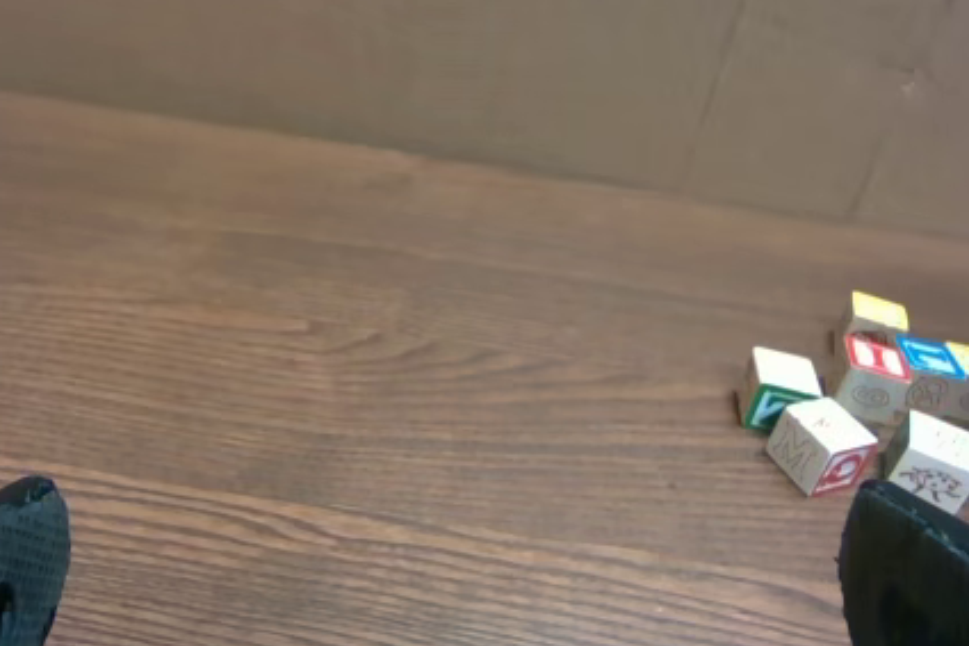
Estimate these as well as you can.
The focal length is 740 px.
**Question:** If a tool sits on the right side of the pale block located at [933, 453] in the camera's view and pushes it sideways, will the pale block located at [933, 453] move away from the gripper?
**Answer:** no

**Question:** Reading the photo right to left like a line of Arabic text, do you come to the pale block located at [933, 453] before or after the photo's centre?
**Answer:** before

